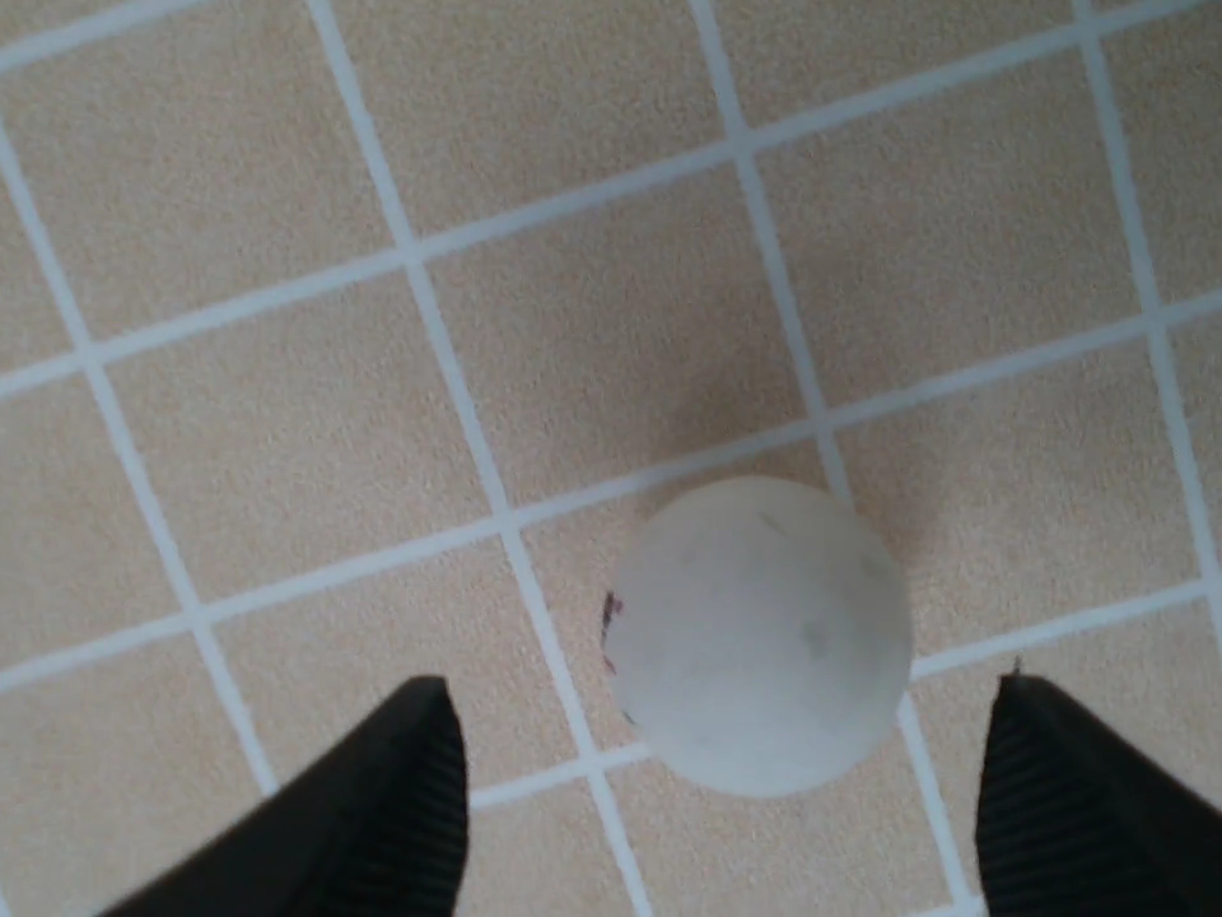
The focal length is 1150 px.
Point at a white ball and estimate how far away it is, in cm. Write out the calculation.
Position in the image: (759, 632)
Edge pixels: (709, 787), (808, 488)
Size in pixels = sqrt((808 - 709)^2 + (787 - 488)^2) = 315 px
Actual size ≈ 3.8 cm
Distance = focal length * actual size / size in pixels = 1150 * 3.8 / 315 = 13.9 cm
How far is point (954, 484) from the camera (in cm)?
16.3
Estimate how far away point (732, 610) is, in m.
0.131
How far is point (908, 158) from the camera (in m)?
0.154
